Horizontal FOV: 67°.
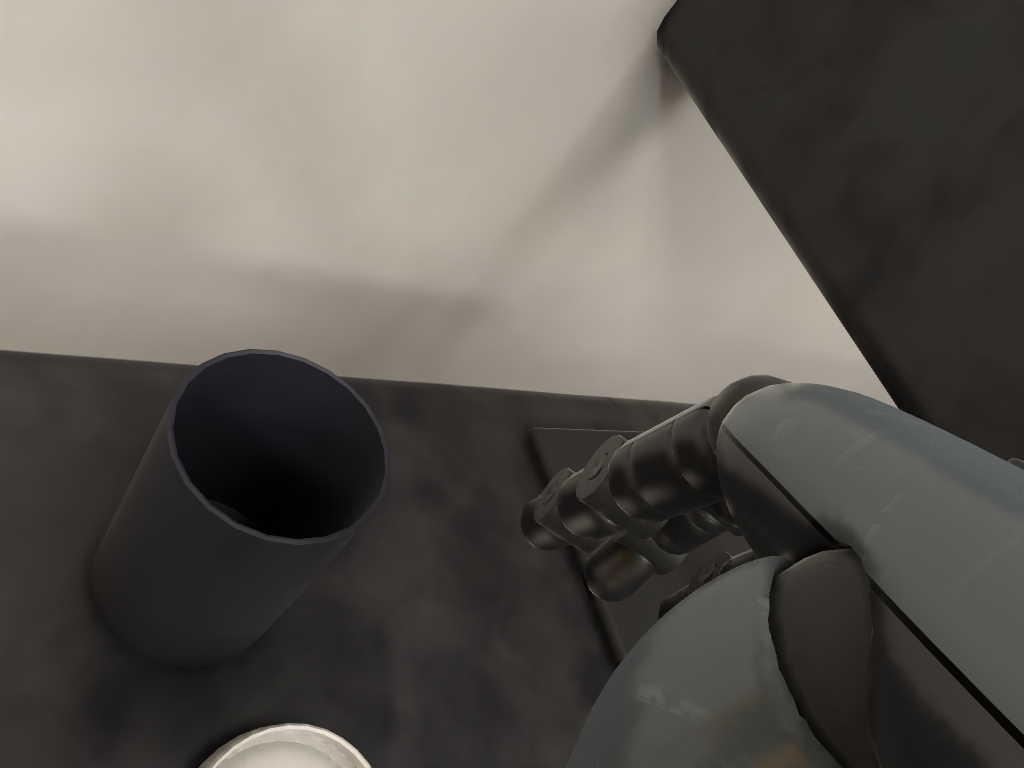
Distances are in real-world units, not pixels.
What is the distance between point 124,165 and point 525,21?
24.3 centimetres

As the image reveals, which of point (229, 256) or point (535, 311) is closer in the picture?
point (229, 256)

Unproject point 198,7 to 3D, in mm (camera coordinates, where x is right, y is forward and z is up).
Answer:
(-154, 383, 185)

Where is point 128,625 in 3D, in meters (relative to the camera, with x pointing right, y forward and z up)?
(-0.130, 0.264, -0.082)

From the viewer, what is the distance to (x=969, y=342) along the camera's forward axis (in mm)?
331

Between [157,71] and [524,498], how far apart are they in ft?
0.97

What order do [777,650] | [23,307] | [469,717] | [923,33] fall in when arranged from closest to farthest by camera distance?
[777,650]
[469,717]
[923,33]
[23,307]

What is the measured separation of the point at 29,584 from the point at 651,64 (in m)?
0.45

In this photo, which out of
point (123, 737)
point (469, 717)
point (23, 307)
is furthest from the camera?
point (23, 307)

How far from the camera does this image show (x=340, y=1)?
0.40 m

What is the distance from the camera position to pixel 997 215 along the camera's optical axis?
326 millimetres

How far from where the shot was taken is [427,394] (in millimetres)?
432

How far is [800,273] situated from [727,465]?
74.8cm

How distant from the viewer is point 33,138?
411 mm

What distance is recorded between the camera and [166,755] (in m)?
0.26

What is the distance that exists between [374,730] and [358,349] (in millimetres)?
402

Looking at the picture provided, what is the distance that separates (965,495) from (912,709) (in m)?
0.02

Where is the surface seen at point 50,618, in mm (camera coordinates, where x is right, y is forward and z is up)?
(-157, 266, -80)

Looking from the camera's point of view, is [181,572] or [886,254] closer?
[181,572]

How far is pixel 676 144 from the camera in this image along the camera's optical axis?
57.8 centimetres

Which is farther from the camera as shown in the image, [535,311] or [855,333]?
[535,311]

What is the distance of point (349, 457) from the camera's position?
276mm

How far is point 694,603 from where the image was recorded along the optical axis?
9.0 centimetres
